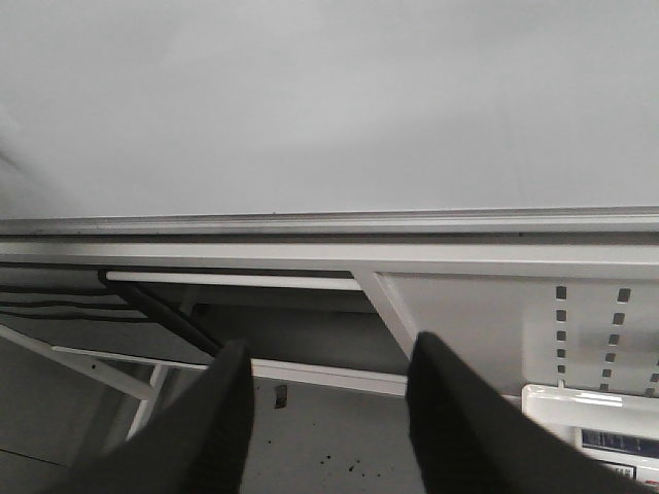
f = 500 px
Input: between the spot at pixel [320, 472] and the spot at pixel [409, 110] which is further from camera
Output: the spot at pixel [320, 472]
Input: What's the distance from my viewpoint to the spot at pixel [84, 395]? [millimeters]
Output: approximately 1203 millimeters
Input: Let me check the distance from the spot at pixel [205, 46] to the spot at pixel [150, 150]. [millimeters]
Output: approximately 104 millimeters
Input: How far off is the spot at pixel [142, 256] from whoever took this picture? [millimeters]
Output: approximately 457 millimeters
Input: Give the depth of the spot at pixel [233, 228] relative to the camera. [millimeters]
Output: approximately 375 millimeters
